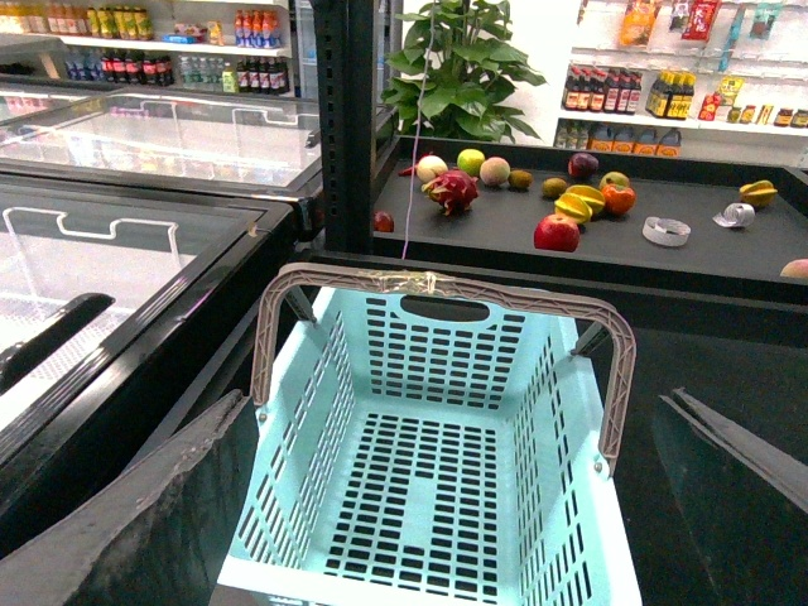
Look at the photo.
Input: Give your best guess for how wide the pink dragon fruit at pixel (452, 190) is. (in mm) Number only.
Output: 104
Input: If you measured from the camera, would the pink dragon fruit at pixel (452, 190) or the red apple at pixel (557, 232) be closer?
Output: red apple
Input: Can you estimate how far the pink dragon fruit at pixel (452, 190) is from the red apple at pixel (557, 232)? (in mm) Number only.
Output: 300
